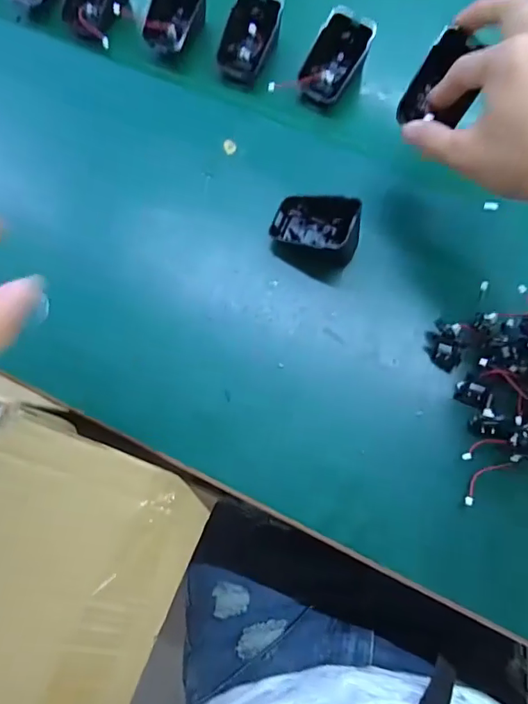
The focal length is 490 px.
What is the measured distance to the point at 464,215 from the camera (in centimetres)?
42.5

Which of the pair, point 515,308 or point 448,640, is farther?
point 448,640

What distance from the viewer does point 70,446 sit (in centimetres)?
32.8

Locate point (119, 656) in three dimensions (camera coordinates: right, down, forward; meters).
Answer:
(-0.107, 0.225, 0.348)

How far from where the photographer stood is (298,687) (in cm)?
40.0

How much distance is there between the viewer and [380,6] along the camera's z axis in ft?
2.90

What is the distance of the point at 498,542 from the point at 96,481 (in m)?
0.28

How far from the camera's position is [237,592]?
46.0 centimetres

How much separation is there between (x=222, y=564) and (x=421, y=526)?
24.8cm

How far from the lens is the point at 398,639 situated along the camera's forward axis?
0.47 meters

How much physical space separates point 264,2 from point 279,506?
0.43 meters

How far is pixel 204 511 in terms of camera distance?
0.40 m

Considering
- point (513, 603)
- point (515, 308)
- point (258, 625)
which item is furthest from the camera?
point (258, 625)

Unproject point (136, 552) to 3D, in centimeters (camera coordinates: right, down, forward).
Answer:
(-9.6, 15.1, 35.9)

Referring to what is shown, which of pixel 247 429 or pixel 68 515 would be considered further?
pixel 247 429

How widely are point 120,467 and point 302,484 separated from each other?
13.4 cm

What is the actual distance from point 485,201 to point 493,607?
0.31 metres

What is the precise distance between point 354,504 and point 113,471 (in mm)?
177

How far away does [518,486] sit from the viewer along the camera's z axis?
1.127 ft

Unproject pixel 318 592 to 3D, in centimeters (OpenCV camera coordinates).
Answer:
(5.7, 25.0, 49.6)

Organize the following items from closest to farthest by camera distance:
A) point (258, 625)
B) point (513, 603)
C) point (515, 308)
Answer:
point (513, 603), point (515, 308), point (258, 625)

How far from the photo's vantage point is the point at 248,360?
0.38m

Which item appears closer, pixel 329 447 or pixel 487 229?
pixel 329 447
